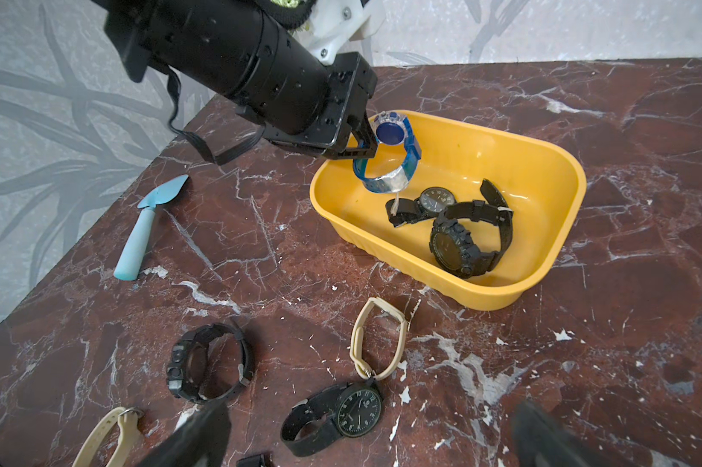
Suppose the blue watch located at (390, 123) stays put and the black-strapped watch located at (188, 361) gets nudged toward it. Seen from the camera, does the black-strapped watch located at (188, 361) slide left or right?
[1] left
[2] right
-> [2] right
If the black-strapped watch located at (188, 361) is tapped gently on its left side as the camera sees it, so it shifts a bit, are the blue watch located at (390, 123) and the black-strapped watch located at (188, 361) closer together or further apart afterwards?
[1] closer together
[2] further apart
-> [1] closer together
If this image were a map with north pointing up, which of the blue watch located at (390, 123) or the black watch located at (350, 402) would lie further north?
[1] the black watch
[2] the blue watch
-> [2] the blue watch
